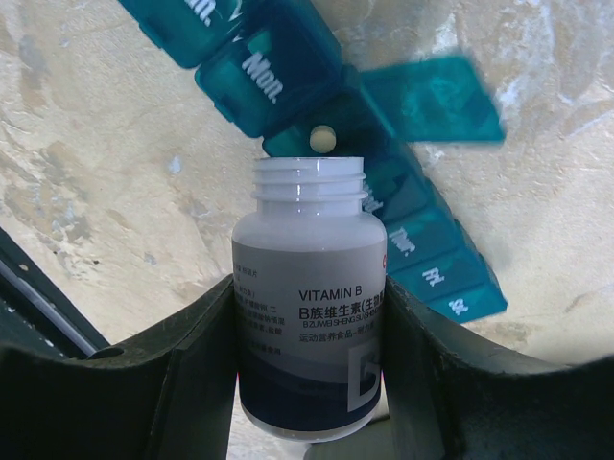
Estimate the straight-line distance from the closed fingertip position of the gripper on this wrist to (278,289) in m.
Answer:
0.046

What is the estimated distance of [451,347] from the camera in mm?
79

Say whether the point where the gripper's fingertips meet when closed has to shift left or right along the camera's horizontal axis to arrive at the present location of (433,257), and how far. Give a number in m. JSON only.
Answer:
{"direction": "right", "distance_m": 0.051}

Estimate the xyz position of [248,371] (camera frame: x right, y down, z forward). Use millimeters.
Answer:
(-20, 42, 116)

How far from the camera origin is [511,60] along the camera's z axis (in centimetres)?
12.8

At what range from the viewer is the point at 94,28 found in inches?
4.98

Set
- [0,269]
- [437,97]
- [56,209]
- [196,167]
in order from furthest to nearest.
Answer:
[0,269]
[56,209]
[196,167]
[437,97]

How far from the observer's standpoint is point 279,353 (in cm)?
10.8

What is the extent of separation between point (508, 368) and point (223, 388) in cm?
7.8

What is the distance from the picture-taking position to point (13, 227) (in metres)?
0.196

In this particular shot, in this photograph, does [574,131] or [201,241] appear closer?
[574,131]

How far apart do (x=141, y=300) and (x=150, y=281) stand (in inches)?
0.91

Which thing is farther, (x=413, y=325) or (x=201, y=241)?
(x=201, y=241)

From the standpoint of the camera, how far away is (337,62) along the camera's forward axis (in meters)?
0.112

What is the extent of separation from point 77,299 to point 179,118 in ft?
0.527

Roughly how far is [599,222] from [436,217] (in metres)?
0.094

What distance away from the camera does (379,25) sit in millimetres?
122

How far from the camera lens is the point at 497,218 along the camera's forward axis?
0.581ft

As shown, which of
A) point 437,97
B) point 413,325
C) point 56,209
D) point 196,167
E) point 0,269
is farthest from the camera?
point 0,269

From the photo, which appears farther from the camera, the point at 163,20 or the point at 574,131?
the point at 574,131

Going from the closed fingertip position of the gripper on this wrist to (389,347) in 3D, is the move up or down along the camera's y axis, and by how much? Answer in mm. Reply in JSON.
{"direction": "down", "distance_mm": 18}

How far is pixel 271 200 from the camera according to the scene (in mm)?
109

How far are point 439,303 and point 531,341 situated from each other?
0.121 meters

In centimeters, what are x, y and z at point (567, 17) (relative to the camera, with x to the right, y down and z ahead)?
(8.0, -6.9, 11.8)

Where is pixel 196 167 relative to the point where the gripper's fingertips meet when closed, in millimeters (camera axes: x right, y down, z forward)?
(-50, -48, 15)

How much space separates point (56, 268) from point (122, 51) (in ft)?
0.485

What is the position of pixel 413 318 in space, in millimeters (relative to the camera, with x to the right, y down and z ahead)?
(26, 22, 99)
